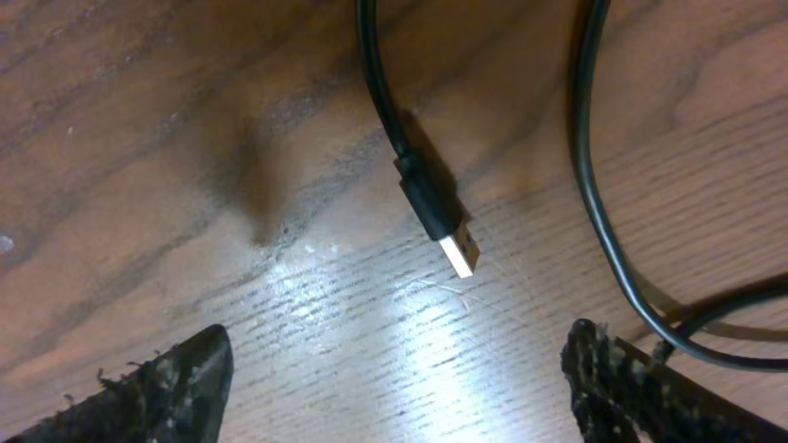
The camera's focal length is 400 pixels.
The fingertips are 3.5 centimetres off the table.
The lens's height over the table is 10.7 centimetres.
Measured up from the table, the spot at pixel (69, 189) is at 0.0 centimetres.
